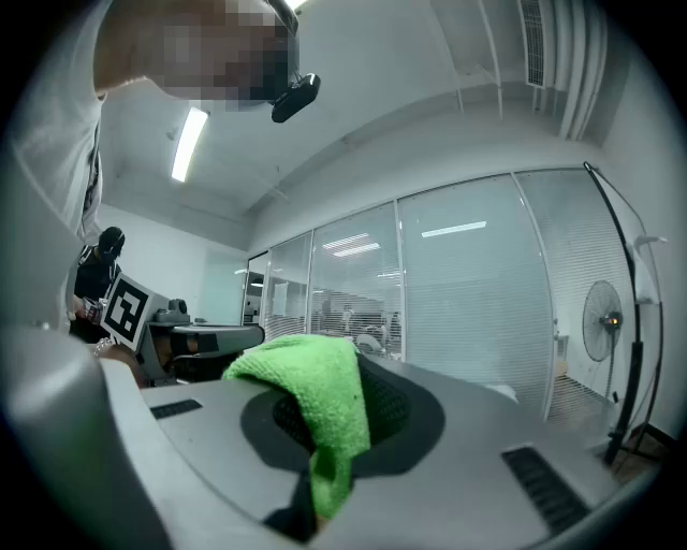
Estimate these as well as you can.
Input: distance camera the point at (380, 156)
A: 3.6ft
B: 5.3ft
C: 11.3ft
D: 7.7ft
Output: B
Input: How much more distant than the point at (349, 309) is the point at (280, 235)?
A: 5.6ft
B: 3.2ft
C: 9.8ft
D: 1.8ft
Output: B
Input: whats closer to the camera the point at (456, 279) or the point at (395, 162)
A: the point at (395, 162)
B: the point at (456, 279)
Output: B
Input: how far apart the point at (369, 164) and the point at (349, 309)
A: 5.4ft
B: 21.5ft
C: 10.8ft
Output: A
Input: What's the spatial distance between the point at (380, 156) and the point at (280, 235)?
A: 3.1ft
B: 6.1ft
C: 11.8ft
D: 22.8ft
Output: B
Input: Where along the depth axis is the point at (369, 164), counting from the camera?
A: 5.5ft
B: 11.8ft
Output: A
Input: How far apart, point to point, are the point at (456, 279) and the point at (395, 162)?
A: 4.4ft
B: 8.0ft
C: 14.5ft
Output: A
